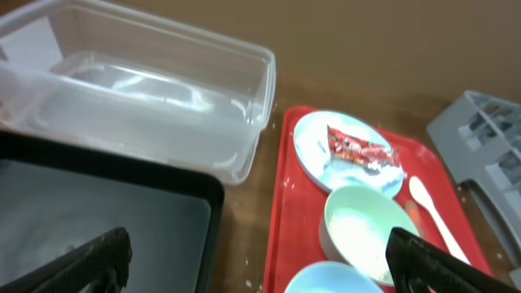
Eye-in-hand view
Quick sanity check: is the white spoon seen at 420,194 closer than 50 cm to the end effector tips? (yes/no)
yes
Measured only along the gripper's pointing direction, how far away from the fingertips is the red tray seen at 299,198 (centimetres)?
22.0 cm or so.
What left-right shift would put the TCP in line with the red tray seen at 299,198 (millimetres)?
Close to 52 mm to the right.
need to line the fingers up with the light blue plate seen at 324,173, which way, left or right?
Right!
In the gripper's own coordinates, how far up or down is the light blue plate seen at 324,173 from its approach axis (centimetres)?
Move the gripper 13.1 cm down.
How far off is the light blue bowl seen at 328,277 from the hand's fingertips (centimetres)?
Something like 20.4 cm.
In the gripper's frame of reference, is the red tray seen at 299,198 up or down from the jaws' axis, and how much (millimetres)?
The up/down move of the end effector in its own frame that lines it up with the red tray seen at 299,198 is 149 mm down.
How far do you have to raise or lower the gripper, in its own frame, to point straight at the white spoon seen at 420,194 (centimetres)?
The gripper's vertical error to the white spoon seen at 420,194, expressed in its own frame, is 17.6 cm down.
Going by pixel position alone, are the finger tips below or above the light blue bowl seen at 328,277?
In the image, the finger tips are above the light blue bowl seen at 328,277.
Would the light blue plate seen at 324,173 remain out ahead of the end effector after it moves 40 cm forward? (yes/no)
no
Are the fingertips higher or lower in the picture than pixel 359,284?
The fingertips are higher in the picture.
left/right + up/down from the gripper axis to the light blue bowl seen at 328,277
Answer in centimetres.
The gripper should go 6.8 cm to the right and 16.0 cm down.
